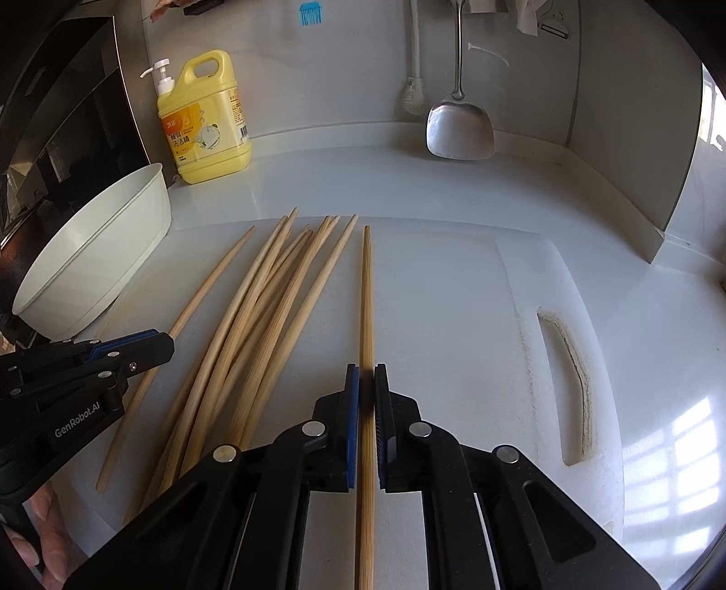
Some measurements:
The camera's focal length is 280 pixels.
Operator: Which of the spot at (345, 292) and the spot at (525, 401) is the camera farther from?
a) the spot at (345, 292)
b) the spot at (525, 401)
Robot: a)
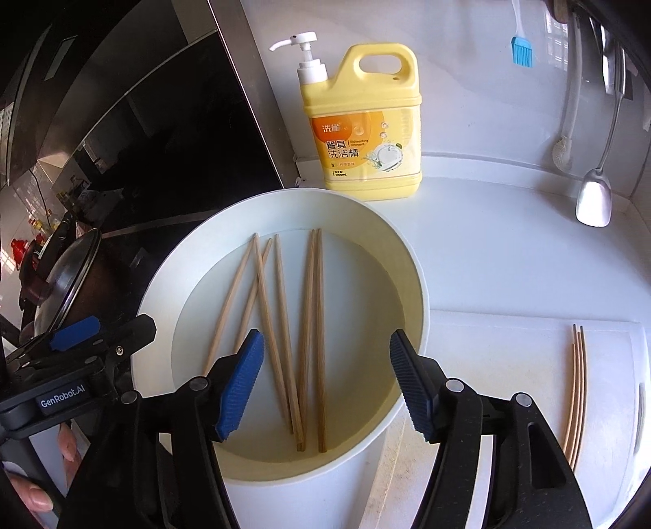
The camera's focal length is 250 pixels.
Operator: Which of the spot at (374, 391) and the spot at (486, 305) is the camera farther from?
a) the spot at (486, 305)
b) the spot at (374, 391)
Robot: a)
